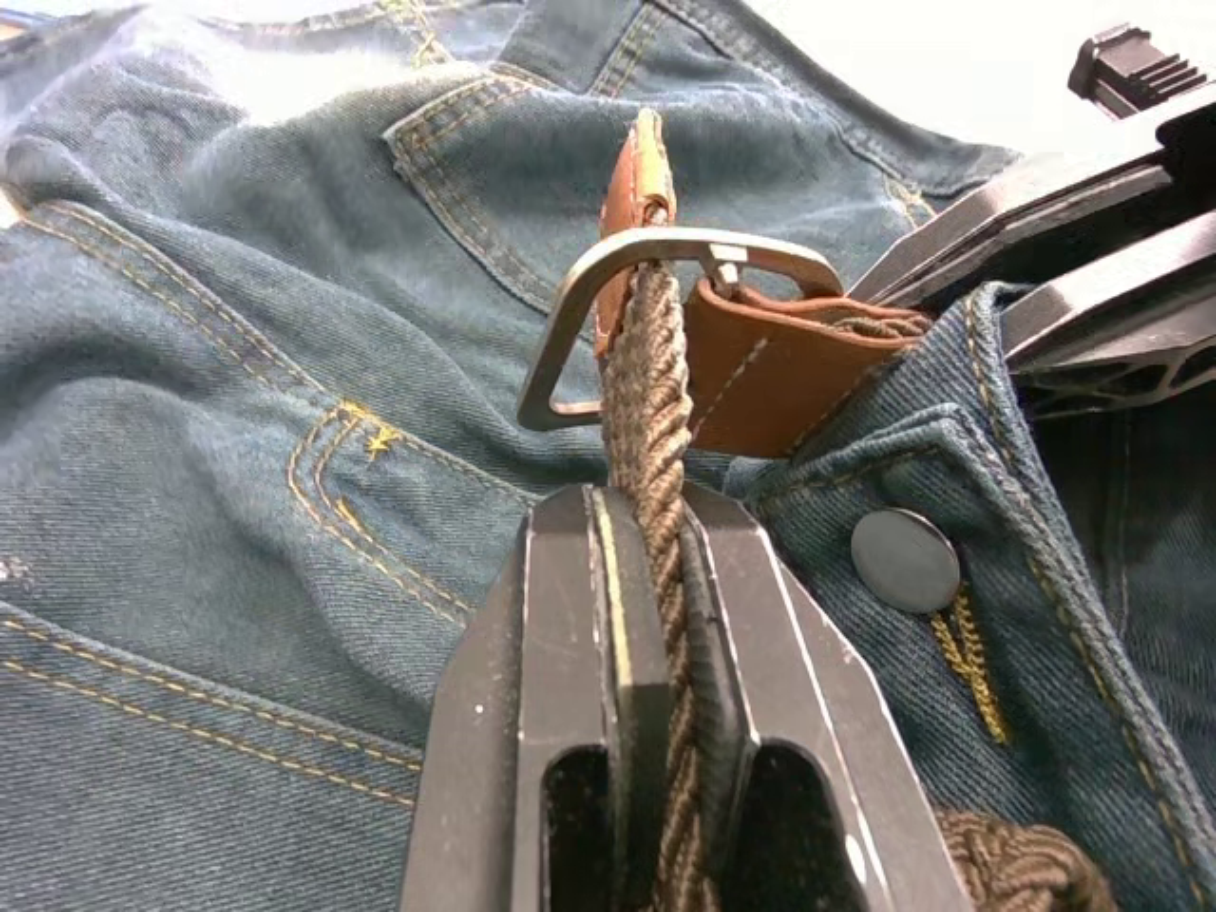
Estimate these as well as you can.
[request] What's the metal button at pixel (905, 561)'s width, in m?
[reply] 0.016 m
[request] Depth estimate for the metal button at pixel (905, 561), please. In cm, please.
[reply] 10.3 cm
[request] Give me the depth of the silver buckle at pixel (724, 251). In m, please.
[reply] 0.098 m
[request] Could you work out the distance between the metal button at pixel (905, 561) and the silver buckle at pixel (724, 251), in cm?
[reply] 4.9 cm
